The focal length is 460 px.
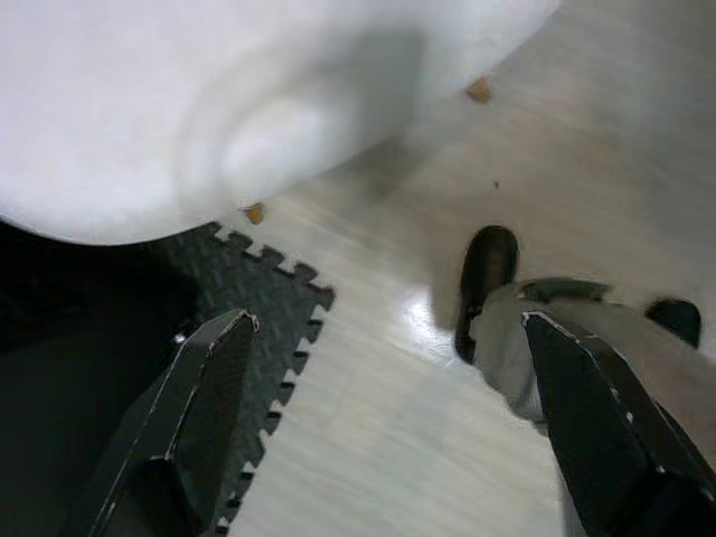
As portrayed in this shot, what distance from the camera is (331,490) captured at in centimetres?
67.7

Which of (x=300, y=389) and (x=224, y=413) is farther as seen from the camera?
(x=300, y=389)

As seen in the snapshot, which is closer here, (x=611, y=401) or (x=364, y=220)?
(x=611, y=401)

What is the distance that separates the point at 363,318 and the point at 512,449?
10.97 inches

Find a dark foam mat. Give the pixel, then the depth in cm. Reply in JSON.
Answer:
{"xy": [258, 281], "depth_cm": 66.4}

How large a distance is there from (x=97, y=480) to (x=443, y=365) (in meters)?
0.62

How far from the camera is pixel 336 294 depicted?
2.162 ft

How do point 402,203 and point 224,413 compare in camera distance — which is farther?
point 402,203

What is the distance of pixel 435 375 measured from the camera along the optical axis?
655mm

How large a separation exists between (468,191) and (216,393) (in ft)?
1.91

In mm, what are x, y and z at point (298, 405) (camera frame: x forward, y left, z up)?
(681, 95, -206)

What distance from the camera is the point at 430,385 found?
0.66 meters

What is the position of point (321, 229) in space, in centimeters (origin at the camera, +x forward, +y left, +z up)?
(65.9, 5.8, 5.4)

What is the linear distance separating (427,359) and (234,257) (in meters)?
0.32

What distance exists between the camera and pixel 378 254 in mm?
647

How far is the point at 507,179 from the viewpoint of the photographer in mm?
615

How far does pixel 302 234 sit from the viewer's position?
26.25 inches

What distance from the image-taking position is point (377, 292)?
2.149 ft

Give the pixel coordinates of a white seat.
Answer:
(225, 101)
